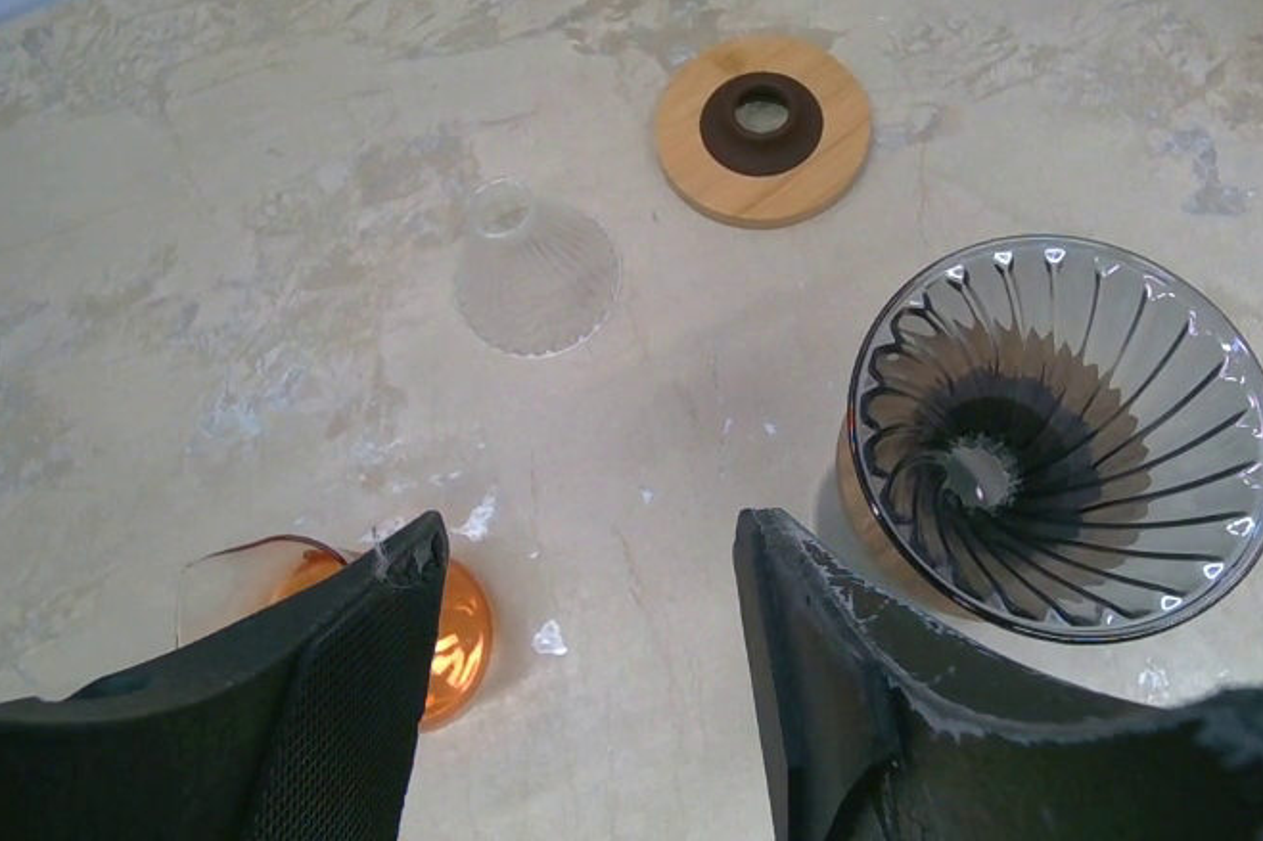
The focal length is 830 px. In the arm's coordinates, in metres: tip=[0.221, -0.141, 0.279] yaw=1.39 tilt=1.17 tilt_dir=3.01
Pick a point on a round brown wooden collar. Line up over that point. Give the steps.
Round brown wooden collar: at (765, 179)
Where the gripper would land: (693, 625)
Offset right in the image ~ 0.045 m
Offset up in the image ~ 0.234 m
Image right, in the arm's axes = (cos(yaw), sin(yaw)) = (cos(1.39), sin(1.39)) = (0.180, 0.984)
Image up, in the arm's axes = (-sin(yaw), cos(yaw)) = (-0.984, 0.180)
Move = offset right * image right + offset up * image up = 0.045 * (0.180, 0.984) + 0.234 * (-0.984, 0.180) = (-0.222, 0.086) m
Target = tip + move = (0.221, -0.141) + (-0.222, 0.086) = (-0.001, -0.055) m
Length of the move = sqrt((-0.222)**2 + 0.086**2) = 0.238 m
Lined up before the move (within 0.02 m)? 0.238 >= 0.02, so no
